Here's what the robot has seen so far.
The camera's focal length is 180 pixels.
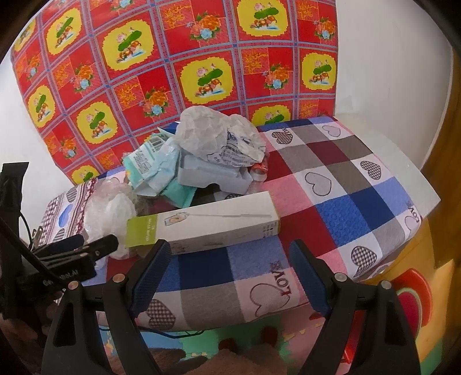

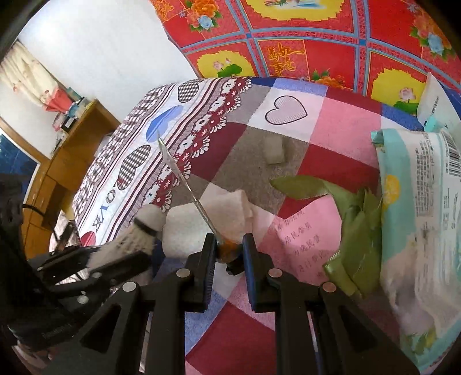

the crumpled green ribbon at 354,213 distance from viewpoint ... 83 mm
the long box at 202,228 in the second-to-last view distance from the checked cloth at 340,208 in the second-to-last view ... 217 mm
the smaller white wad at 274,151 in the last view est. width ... 20 mm
